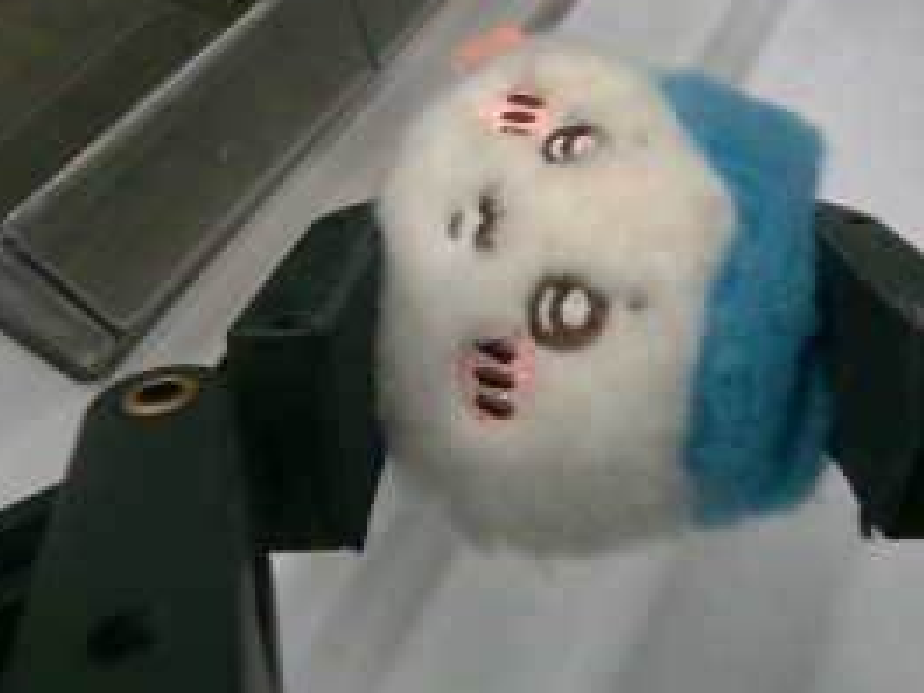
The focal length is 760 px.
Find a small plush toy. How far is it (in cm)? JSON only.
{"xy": [607, 404], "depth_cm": 7.7}
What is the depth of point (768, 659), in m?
0.147
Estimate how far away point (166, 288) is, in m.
0.132
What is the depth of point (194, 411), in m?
0.070
